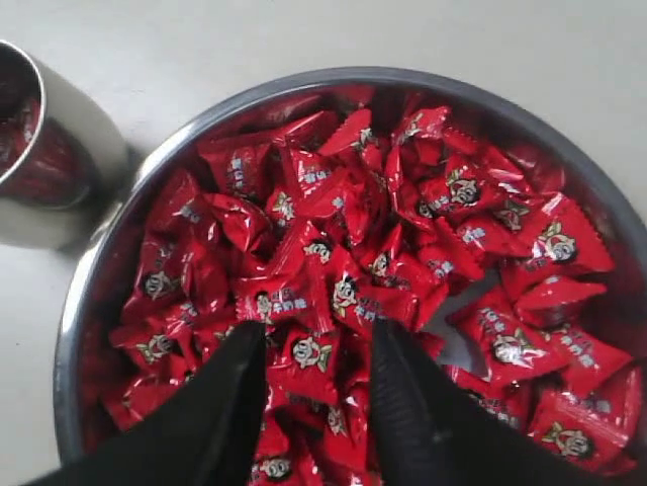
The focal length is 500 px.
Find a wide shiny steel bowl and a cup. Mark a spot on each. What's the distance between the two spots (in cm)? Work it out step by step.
Wide shiny steel bowl: at (86, 365), depth ≈ 19.8 cm
Cup: at (64, 152), depth ≈ 19.3 cm
Difference in the image plane ≈ 8.3 cm
Depth difference = 19.8 - 19.3 = 0.5 cm
Distance = sqrt(difference in the image plane^2 + depth difference^2) = sqrt(8.3^2 + 0.5^2) = 8.3 cm
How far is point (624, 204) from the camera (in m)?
0.190
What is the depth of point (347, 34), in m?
0.264
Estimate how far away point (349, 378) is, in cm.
19.7
